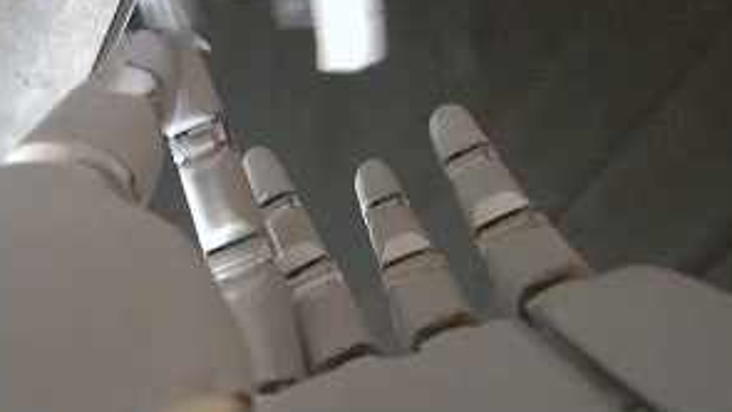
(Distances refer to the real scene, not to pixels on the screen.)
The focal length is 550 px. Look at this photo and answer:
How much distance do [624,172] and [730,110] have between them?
0.237 ft

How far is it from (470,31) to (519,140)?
0.105 m

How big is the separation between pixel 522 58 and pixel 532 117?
0.160 ft

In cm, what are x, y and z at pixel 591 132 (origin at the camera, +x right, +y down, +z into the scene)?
(17.0, -5.1, 46.9)

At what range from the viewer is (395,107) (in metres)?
0.556

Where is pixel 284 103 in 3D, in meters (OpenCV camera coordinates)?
(-0.099, -0.108, 0.635)

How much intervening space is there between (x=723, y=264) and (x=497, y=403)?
16.54 inches

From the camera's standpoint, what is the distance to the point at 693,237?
0.432 metres

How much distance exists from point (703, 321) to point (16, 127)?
1.123m

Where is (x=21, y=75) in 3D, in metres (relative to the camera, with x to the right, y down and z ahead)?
(-0.605, -0.210, 0.891)

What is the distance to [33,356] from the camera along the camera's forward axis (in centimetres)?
4.6

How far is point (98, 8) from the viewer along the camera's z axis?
91.0 centimetres

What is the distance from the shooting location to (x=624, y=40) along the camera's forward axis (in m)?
0.466

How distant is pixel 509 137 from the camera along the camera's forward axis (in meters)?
0.498

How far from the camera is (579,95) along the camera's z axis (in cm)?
47.6

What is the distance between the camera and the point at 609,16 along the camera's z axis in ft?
1.551

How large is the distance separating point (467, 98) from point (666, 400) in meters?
0.473

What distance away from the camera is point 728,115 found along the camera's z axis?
0.432 m
